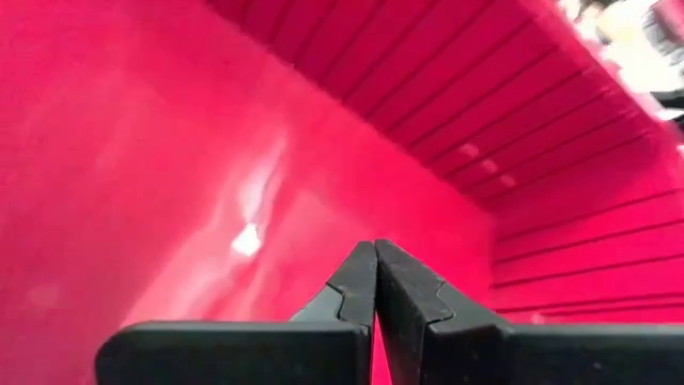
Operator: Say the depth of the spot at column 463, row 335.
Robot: 0.046m
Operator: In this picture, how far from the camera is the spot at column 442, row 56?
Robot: 0.250m
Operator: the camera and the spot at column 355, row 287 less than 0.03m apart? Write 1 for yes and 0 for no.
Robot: 0
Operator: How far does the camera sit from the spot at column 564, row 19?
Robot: 0.211m
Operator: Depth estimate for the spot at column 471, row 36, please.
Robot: 0.233m
